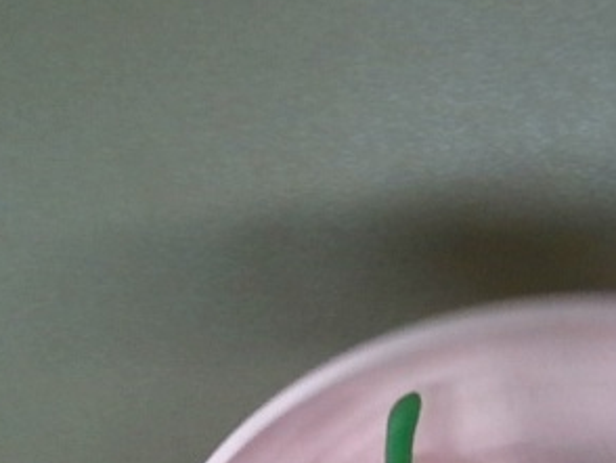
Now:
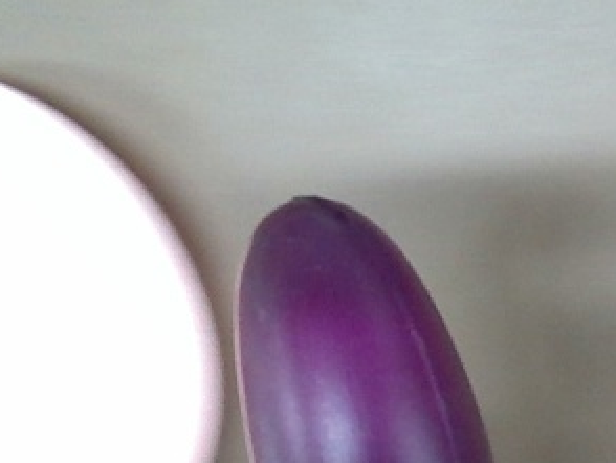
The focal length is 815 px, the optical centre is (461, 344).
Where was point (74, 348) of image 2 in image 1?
out of view
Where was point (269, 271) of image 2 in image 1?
moved
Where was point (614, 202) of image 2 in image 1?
out of view
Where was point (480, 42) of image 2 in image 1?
out of view
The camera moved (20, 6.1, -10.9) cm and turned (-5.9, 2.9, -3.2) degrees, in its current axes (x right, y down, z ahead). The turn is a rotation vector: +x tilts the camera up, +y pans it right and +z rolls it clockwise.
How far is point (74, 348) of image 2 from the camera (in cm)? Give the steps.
Match in image 1: out of view, so can't triangulate
Depth ~ 28.8 cm
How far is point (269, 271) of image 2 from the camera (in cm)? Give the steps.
Match in image 1: it moved, so can't triangulate
Depth ~ 12.1 cm
